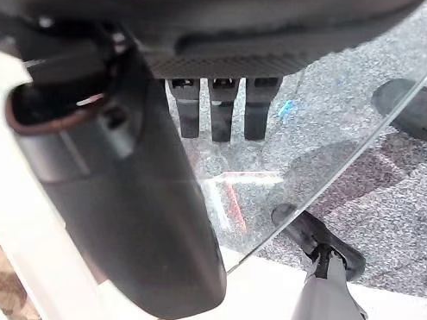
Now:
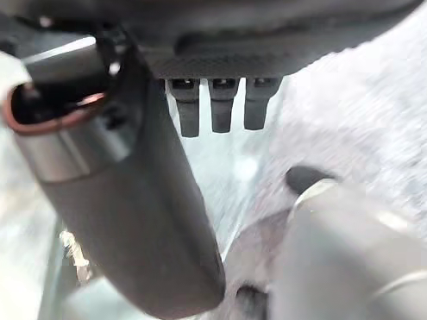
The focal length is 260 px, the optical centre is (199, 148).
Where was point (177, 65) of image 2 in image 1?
on the gripper
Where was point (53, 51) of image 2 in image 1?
moved
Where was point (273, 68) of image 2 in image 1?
on the gripper
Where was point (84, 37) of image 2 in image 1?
moved
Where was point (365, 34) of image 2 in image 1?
on the gripper
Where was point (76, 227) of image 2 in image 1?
on the gripper
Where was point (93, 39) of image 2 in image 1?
moved
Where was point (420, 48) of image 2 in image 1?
out of view
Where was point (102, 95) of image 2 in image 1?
on the gripper
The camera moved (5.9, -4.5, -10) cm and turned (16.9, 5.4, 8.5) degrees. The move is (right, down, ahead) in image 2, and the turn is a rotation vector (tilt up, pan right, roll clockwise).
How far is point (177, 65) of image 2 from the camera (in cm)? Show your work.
Match in image 1: it moves with the camera, so can't triangulate
Depth by eye ≈ 7.2 cm
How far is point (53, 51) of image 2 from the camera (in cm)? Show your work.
Match in image 1: it moved, so can't triangulate
Depth by eye ≈ 5.6 cm
